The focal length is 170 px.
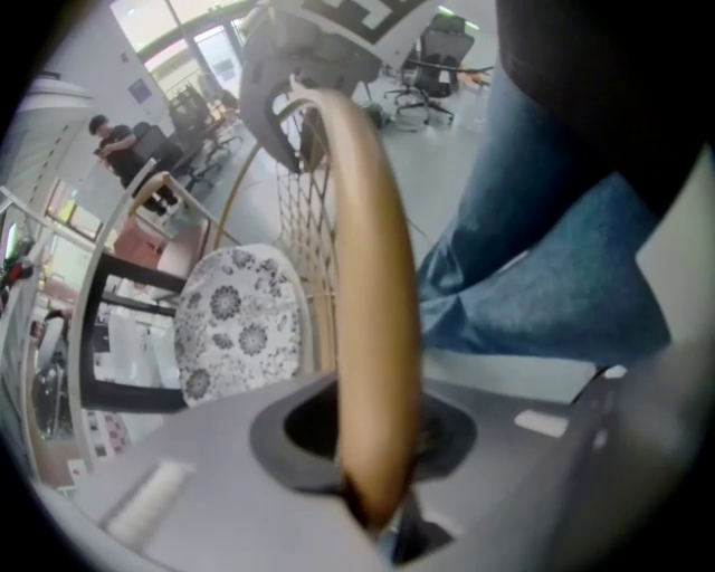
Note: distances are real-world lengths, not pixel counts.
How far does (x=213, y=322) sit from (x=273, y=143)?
40.4 cm

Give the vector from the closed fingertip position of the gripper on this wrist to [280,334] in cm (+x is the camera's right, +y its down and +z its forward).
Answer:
(-16.5, 4.6, 20.0)

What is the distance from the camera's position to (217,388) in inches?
10.55

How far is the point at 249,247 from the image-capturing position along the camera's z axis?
1.114ft

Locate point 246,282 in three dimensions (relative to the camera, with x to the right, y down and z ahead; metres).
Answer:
(-0.261, -0.007, 0.343)

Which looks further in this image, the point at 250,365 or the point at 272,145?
the point at 250,365

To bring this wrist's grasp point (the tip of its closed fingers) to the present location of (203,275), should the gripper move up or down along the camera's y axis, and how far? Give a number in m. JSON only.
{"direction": "up", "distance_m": 0.077}

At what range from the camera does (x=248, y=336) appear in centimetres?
32.8

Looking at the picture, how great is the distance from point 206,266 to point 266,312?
19.8 cm

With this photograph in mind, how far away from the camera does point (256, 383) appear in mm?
289

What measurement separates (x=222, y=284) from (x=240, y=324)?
0.347ft

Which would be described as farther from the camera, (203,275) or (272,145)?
(203,275)

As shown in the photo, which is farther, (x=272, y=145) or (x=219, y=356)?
(x=219, y=356)

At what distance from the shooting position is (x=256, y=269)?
34.5cm

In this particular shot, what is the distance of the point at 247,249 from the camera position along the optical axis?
0.337 meters

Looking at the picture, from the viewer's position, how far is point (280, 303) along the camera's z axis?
33.0cm

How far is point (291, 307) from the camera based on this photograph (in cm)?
32.0

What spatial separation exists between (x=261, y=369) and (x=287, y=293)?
17.4 centimetres

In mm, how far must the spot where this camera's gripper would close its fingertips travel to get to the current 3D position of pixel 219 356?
403

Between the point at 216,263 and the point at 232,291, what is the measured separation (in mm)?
79

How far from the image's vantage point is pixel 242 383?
286mm

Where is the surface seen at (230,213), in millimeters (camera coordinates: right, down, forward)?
(-1077, -595, 1135)

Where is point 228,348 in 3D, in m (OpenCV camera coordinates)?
(-0.305, 0.146, 0.318)

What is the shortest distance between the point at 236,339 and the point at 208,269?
0.180 metres
